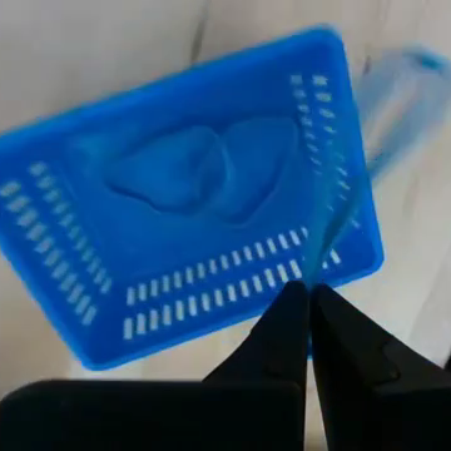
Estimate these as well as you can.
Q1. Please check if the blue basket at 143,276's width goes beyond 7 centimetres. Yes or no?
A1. yes

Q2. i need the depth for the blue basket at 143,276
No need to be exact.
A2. 23 centimetres

